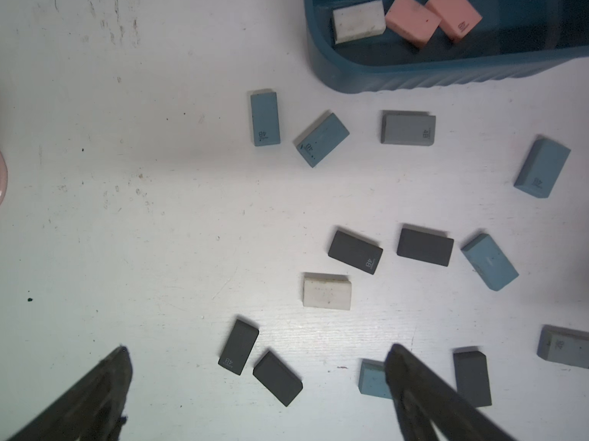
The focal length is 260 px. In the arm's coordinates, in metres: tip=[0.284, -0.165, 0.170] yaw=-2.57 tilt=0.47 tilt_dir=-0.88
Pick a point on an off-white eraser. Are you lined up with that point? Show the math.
Off-white eraser: pixel (359, 22)
Where the gripper would land: (269, 268)
Error right in the image ≈ 0.082 m
Error up in the image ≈ 0.212 m
Image right, in the arm's axes = (cos(yaw), sin(yaw)) = (cos(-2.57), sin(-2.57)) = (-0.841, -0.541)
Image up, in the arm's axes = (-sin(yaw), cos(yaw)) = (0.541, -0.841)
Move = error right * image right + error up * image up = 0.082 * (-0.841, -0.541) + 0.212 * (0.541, -0.841) = (0.046, -0.223) m
Target = tip + move = (0.284, -0.165) + (0.046, -0.223) = (0.330, -0.388) m
Distance to move = sqrt(0.046^2 + (-0.223)^2) = 0.228 m
Lined up (within 0.02 m)? 0.228 >= 0.02, so no
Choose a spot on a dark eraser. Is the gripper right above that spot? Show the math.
Dark eraser: pixel (244, 333)
Where the gripper would land: (269, 268)
Error right in the image ≈ -0.023 m
Error up in the image ≈ -0.059 m
Image right, in the arm's axes = (cos(yaw), sin(yaw)) = (cos(-2.57), sin(-2.57)) = (-0.841, -0.541)
Image up, in the arm's axes = (-sin(yaw), cos(yaw)) = (0.541, -0.841)
Move = error right * image right + error up * image up = -0.023 * (-0.841, -0.541) + (-0.059) * (0.541, -0.841) = (-0.013, 0.062) m
Target = tip + move = (0.284, -0.165) + (-0.013, 0.062) = (0.271, -0.103) m
Distance to move = sqrt((-0.013)^2 + 0.062^2) = 0.063 m
Lined up (within 0.02 m)? 0.063 >= 0.02, so no
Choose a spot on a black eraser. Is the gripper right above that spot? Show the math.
Black eraser: pixel (422, 246)
Where the gripper would land: (269, 268)
Error right in the image ≈ 0.143 m
Error up in the image ≈ 0.022 m
Image right, in the arm's axes = (cos(yaw), sin(yaw)) = (cos(-2.57), sin(-2.57)) = (-0.841, -0.541)
Image up, in the arm's axes = (-sin(yaw), cos(yaw)) = (0.541, -0.841)
Move = error right * image right + error up * image up = 0.143 * (-0.841, -0.541) + 0.022 * (0.541, -0.841) = (-0.108, -0.096) m
Target = tip + move = (0.284, -0.165) + (-0.108, -0.096) = (0.176, -0.261) m
Distance to move = sqrt((-0.108)^2 + (-0.096)^2) = 0.144 m
Lined up (within 0.02 m)? 0.144 >= 0.02, so no
